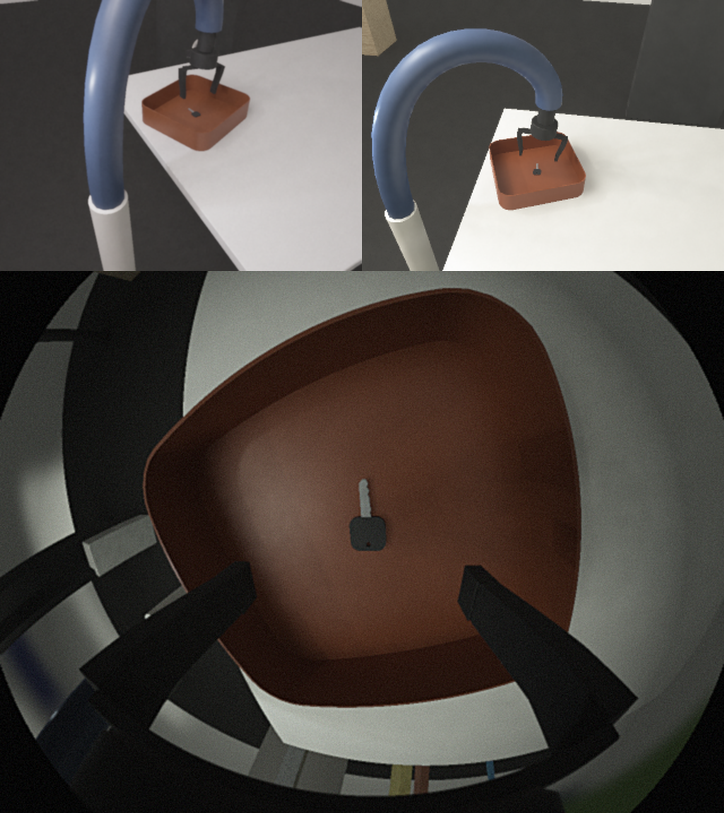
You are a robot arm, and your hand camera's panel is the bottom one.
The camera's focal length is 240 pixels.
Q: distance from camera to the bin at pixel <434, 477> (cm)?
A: Roughly 16.0 centimeters from the viewpoint.
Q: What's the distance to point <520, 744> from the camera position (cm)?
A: Roughly 32.7 centimeters.
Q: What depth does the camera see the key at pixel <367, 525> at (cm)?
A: The depth is 17.9 centimeters.
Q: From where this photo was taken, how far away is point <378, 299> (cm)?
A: Roughly 11.3 centimeters from the viewpoint.
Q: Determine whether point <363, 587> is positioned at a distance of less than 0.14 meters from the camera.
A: no
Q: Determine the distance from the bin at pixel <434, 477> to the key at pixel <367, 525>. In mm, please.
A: Best guess: 61 millimeters.
